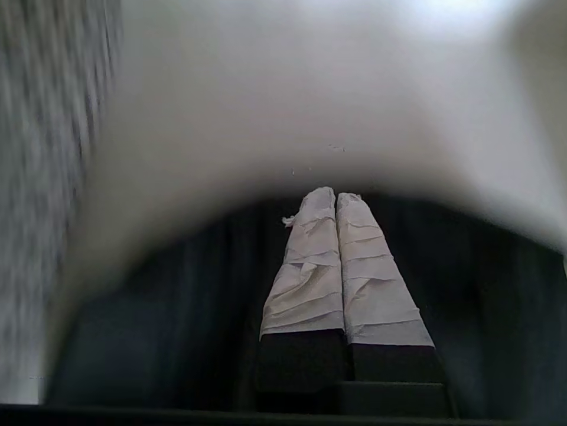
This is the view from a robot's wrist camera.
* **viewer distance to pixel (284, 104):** 38.8 centimeters
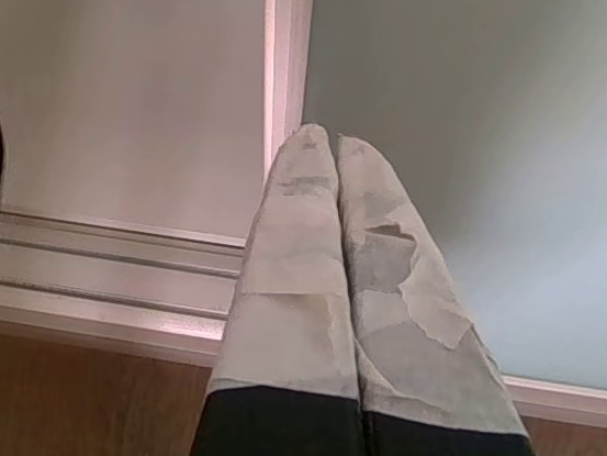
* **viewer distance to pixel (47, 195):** 59.1 centimeters
